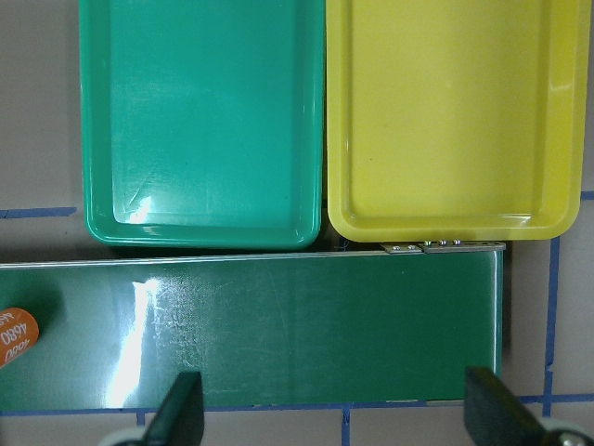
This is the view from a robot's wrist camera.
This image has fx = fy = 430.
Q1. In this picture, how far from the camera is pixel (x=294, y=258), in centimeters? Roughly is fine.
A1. Roughly 42 centimeters.

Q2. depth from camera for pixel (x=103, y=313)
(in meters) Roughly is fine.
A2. Around 0.43 meters.

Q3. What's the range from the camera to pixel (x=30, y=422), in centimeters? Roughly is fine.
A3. Roughly 52 centimeters from the viewpoint.

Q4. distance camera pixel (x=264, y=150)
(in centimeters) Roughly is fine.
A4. 47 centimeters from the camera.

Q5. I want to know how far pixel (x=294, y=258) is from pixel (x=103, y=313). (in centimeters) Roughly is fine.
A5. That's roughly 20 centimeters.

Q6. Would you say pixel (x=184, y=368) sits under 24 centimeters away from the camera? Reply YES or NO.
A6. NO

